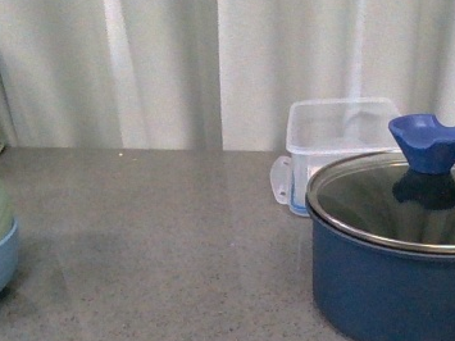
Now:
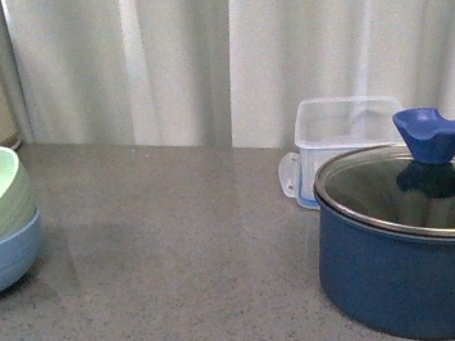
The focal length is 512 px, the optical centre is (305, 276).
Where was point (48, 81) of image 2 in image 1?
[31, 83]
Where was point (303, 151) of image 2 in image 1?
[295, 157]
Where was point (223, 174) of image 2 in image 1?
[213, 179]
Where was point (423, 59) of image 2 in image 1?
[418, 59]
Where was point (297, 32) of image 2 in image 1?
[289, 32]
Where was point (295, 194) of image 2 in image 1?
[287, 200]
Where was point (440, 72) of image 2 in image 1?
[436, 72]
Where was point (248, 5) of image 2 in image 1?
[237, 4]
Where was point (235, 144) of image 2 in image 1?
[225, 147]
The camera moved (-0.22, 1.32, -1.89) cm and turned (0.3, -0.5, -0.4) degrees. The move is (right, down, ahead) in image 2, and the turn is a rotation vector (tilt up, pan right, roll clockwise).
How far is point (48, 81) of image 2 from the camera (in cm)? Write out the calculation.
In image 1: (31, 83)
Lens distortion: small
Corrected for the turn = (31, 83) rotated by (-0.3, 0.5, 0.4) degrees = (39, 85)
Shift in x = 39 − 48 = -9 px, too small to triangulate
Depth by eye ≈ 72.0 cm
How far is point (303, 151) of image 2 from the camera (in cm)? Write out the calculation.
In image 1: (295, 157)
Lens distortion: small
Corrected for the turn = (295, 157) rotated by (-0.3, 0.5, 0.4) degrees = (300, 160)
Shift in y = 160 − 151 = 9 px, too small to triangulate
Depth by eye ≈ 53.3 cm
